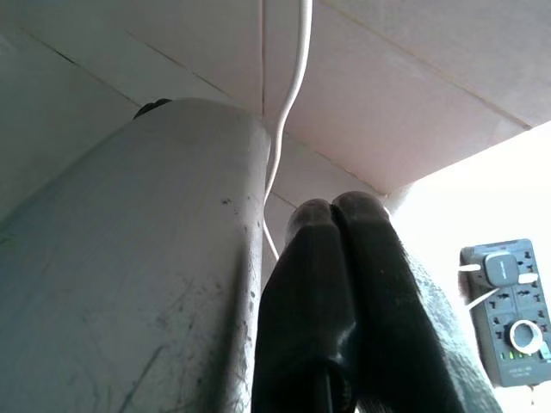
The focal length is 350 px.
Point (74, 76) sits 20.2 in from the camera.
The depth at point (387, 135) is 14.3 in.
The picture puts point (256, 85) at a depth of 16.9 in.
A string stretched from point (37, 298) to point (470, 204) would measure 21.4 in.
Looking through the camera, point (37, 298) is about 3.4 in away.
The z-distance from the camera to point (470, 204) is 19.9 in.
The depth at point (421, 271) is 2.5 in.
